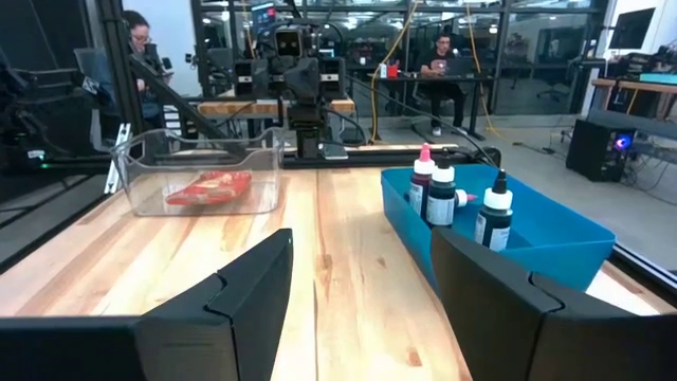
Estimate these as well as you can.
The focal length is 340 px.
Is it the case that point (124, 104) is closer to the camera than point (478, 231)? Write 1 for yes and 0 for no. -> 0
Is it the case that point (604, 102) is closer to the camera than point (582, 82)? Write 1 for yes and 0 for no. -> 1
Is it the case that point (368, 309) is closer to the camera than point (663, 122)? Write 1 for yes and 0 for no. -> 1
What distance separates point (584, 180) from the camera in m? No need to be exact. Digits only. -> 3.0
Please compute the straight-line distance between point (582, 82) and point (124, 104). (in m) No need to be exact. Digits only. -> 5.7
